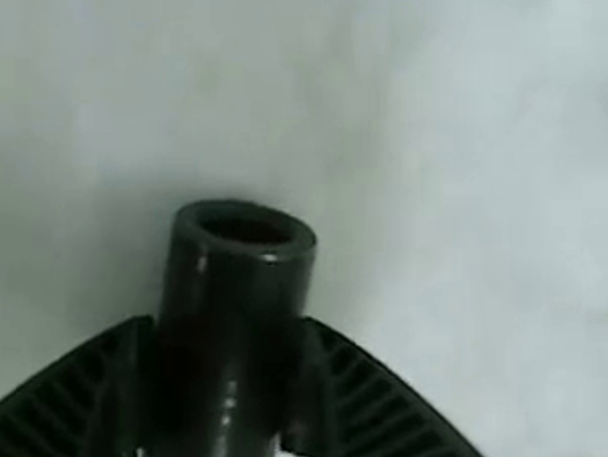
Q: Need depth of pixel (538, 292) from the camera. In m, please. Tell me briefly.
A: Estimated at 0.127 m.
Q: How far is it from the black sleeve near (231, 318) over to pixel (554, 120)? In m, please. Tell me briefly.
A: approx 0.049 m
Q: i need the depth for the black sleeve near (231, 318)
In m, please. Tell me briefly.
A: Somewhere near 0.107 m.
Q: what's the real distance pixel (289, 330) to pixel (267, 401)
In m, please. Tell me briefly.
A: The distance is about 0.010 m.
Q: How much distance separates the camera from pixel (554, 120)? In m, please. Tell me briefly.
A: Roughly 0.119 m from the viewpoint.
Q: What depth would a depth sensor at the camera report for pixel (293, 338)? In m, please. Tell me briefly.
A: It's 0.113 m away.
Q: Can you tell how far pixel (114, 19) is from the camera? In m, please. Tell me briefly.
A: Roughly 0.110 m from the viewpoint.
